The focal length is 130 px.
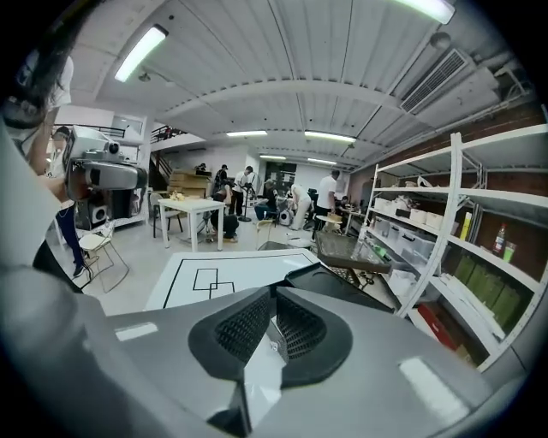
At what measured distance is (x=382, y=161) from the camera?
121.27 inches

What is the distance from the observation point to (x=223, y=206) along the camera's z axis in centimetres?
178.8

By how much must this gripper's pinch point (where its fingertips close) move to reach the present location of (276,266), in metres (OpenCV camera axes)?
(0.018, 0.118, 0.369)

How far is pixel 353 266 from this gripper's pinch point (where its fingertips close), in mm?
1022

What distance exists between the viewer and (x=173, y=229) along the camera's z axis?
2341 mm

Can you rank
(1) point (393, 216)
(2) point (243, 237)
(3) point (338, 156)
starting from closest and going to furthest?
(1) point (393, 216), (2) point (243, 237), (3) point (338, 156)

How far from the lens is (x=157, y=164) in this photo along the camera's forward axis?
5014 mm

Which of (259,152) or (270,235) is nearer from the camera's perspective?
(270,235)

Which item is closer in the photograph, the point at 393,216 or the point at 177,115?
the point at 393,216

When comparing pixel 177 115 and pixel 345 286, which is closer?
pixel 345 286

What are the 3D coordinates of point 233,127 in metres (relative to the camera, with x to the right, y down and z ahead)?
(-1.285, -3.032, 3.549)

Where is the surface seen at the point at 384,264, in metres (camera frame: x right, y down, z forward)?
(0.911, 0.353, 0.832)

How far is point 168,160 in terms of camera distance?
514.0cm

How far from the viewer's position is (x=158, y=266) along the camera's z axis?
1.29 metres

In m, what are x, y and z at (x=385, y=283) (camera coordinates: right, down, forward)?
(1.814, 1.002, 1.572)

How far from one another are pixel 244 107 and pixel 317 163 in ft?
11.77

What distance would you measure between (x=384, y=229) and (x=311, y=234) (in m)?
1.81

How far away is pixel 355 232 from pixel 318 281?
15.997 feet

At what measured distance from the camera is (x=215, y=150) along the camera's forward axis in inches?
186.41

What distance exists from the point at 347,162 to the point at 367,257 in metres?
5.18

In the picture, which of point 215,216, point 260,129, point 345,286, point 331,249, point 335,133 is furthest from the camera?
point 260,129

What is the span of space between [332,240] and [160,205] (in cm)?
223.8

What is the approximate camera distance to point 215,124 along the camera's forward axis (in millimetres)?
3247

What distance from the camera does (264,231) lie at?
3.10m

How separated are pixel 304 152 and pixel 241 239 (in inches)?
176.17

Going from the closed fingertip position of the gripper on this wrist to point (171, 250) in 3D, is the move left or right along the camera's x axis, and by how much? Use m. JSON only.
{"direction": "left", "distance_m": 1.565}

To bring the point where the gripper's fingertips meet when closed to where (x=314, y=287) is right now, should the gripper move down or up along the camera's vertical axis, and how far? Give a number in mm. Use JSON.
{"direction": "down", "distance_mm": 107}
